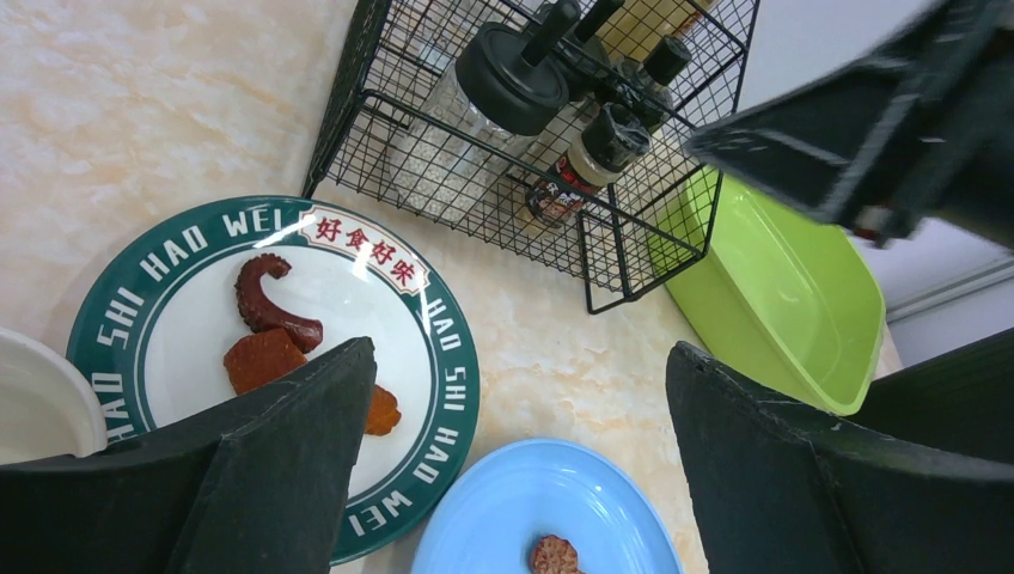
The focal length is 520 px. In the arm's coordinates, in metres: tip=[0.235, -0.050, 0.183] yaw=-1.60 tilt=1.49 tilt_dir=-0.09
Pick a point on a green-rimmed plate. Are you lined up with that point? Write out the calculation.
Green-rimmed plate: at (450, 359)
Spot straight below the gripper: (328, 480)
Gap right in the image ≈ 0.055 m
Gap up in the image ≈ 0.079 m
Image right, in the arm's axes = (cos(yaw), sin(yaw)) = (cos(-1.60), sin(-1.60)) = (-0.029, -1.000)
Image up, in the arm's axes = (-sin(yaw), cos(yaw)) = (1.000, -0.029)
Move = gap right * image right + gap up * image up = 0.055 * (-0.029, -1.000) + 0.079 * (1.000, -0.029) = (0.077, -0.057) m
New position = tip + move = (0.235, -0.050) + (0.077, -0.057) = (0.312, -0.107) m
Distance to move = sqrt(0.077^2 + (-0.057)^2) = 0.096 m
Lined up (within 0.02 m)? 0.096 >= 0.02, so no
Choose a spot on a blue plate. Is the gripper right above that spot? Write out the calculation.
Blue plate: at (526, 508)
Spot straight below the gripper: (328, 480)
Gap right in the image ≈ 0.120 m
Gap up in the image ≈ -0.001 m
Image right, in the arm's axes = (cos(yaw), sin(yaw)) = (cos(-1.60), sin(-1.60)) = (-0.029, -1.000)
Image up, in the arm's axes = (-sin(yaw), cos(yaw)) = (1.000, -0.029)
Move = gap right * image right + gap up * image up = 0.120 * (-0.029, -1.000) + (-0.001) * (1.000, -0.029) = (-0.004, -0.120) m
New position = tip + move = (0.235, -0.050) + (-0.004, -0.120) = (0.231, -0.170) m
Distance to move = sqrt((-0.004)^2 + (-0.120)^2) = 0.120 m
Lined up (within 0.02 m)? 0.120 >= 0.02, so no
